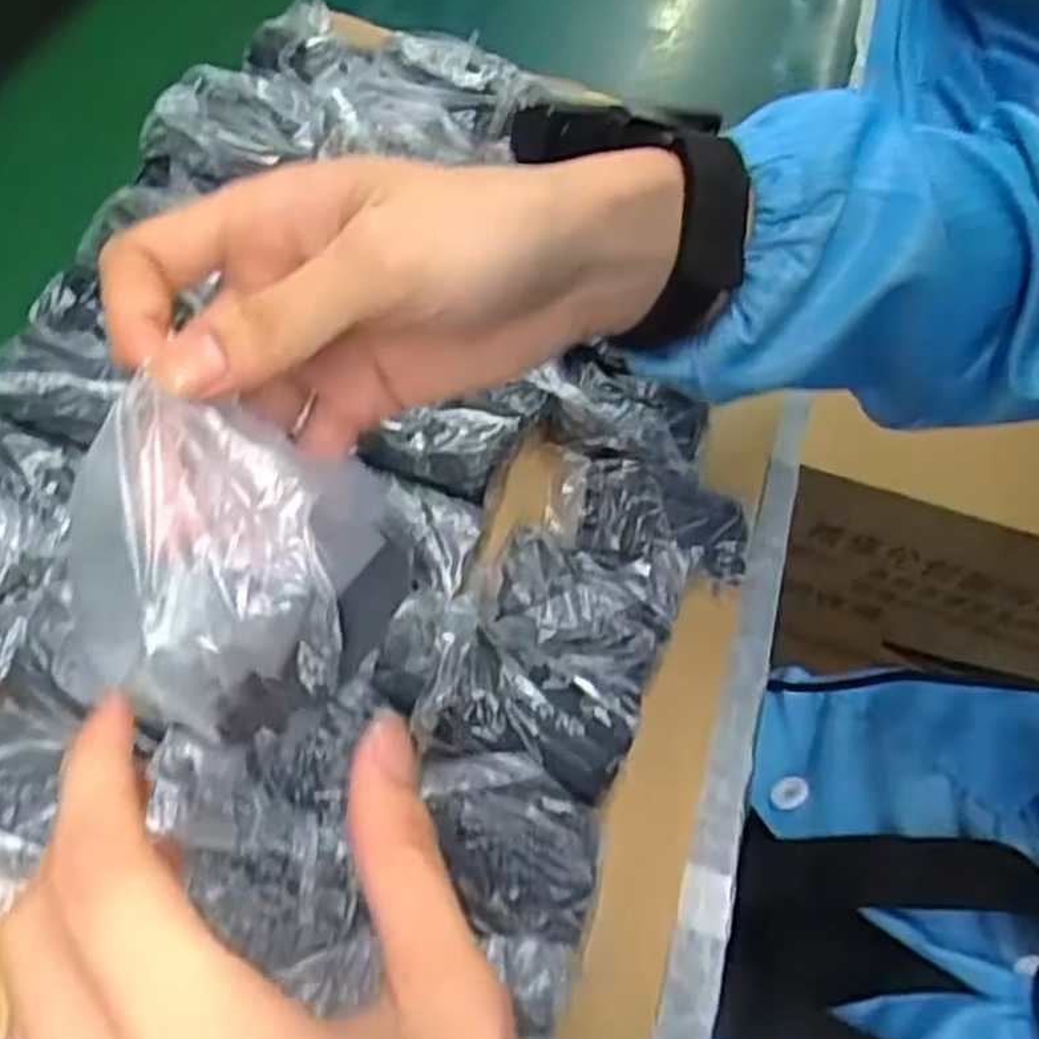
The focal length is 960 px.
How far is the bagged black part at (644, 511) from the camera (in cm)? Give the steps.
Opposite edges: (564, 497), (747, 532)
Actual size ≈ 8.0 cm
Size in pixels = √((747 - 564)² + (532 - 497)²) = 186 px
Depth = focal length × actual size / size in pixels = 960 × 8.0 / 186 = 41.3 cm
